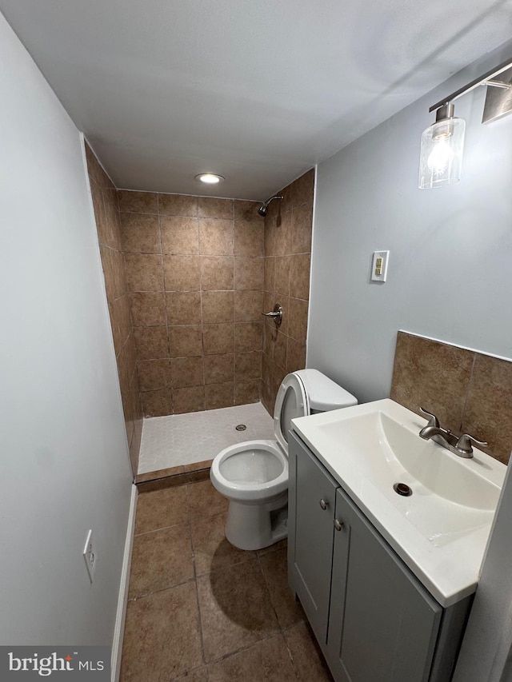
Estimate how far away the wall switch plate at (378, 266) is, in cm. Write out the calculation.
Opposite edges: (382, 250), (378, 283)
Actual size ≈ 14.5 cm
Size in pixels = √((382 - 378)² + (283 - 250)²) = 33 px
Focal length ≈ 270 px
Distance from the camera = focal length · actual size / size in pixels = 270 · 14.5 / 33 = 118.6 cm
